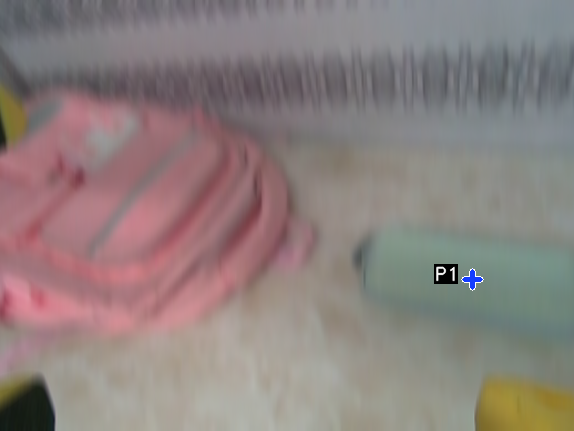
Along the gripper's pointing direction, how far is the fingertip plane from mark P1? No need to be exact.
~28 cm
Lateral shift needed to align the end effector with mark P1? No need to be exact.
20 cm right
